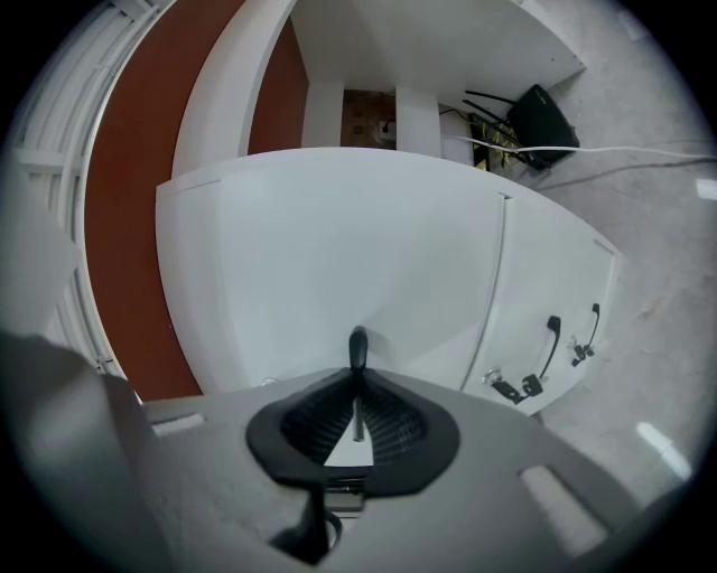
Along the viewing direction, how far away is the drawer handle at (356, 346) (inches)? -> 4.2 in
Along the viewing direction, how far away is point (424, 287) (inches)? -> 4.0 in
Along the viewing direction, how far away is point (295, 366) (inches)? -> 4.6 in
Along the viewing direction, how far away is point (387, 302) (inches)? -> 4.1 in
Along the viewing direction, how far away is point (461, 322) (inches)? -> 4.3 in
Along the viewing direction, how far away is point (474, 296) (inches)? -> 4.1 in
